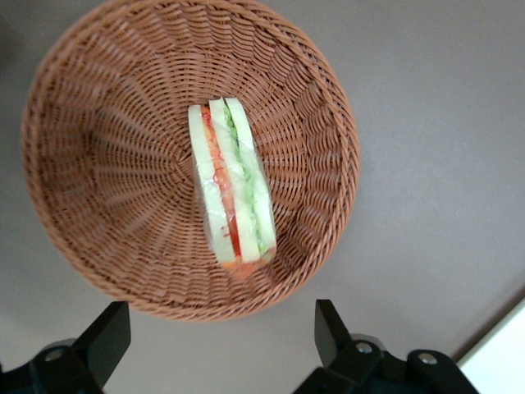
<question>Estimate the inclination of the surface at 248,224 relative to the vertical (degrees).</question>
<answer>65</answer>
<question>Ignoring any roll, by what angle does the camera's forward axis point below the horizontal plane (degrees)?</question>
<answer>78</answer>
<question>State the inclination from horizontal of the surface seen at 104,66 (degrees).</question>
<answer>61</answer>
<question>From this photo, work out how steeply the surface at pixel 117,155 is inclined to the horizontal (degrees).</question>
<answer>4</answer>
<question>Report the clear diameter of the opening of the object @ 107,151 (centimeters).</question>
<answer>27.5</answer>
